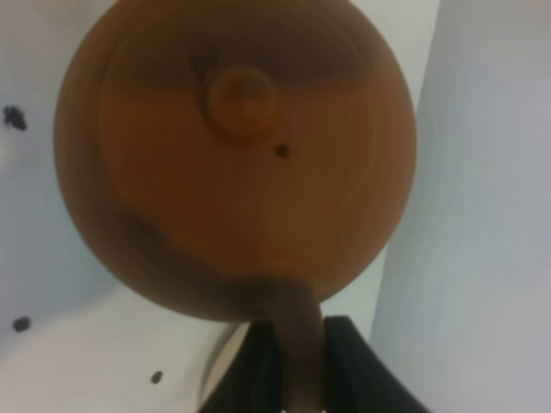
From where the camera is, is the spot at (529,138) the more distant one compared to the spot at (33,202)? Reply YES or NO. YES
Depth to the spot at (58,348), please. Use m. 0.238 metres
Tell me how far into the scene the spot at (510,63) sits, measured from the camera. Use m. 0.419 metres
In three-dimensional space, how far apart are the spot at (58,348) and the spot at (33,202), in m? 0.072 metres
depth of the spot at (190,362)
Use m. 0.314 metres
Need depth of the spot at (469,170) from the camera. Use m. 0.461 metres
